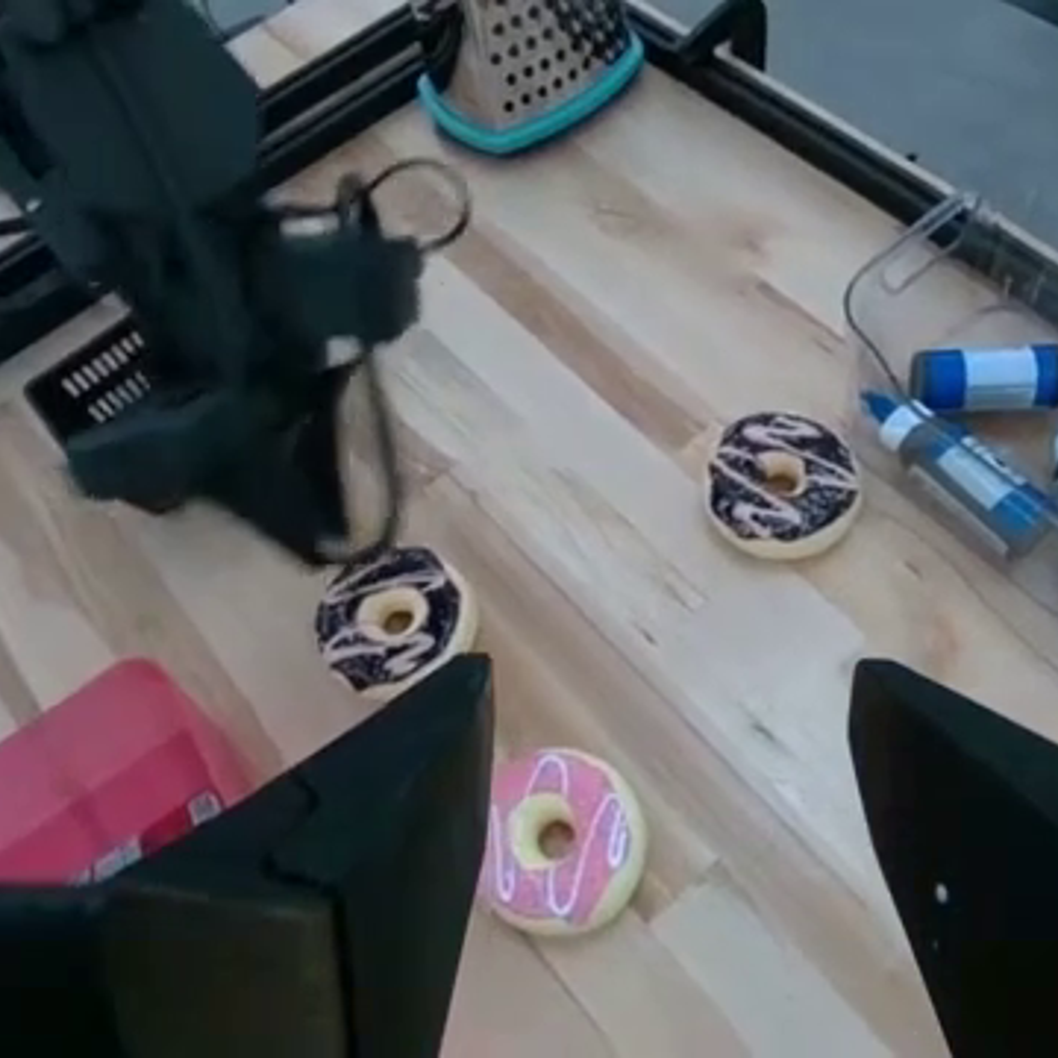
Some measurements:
(1) If the pink frosted donut at (556, 891) and the chocolate donut at (783, 495) were swept rightward together in the camera's view, which of the pink frosted donut at (556, 891) or the chocolate donut at (783, 495) would be at the back, liable to be bumped from behind?
Solution: the pink frosted donut
(2) Reading the scene right to left like a line of text, which comes first, the chocolate donut at (783, 495) or the pink frosted donut at (556, 891)?
Solution: the chocolate donut
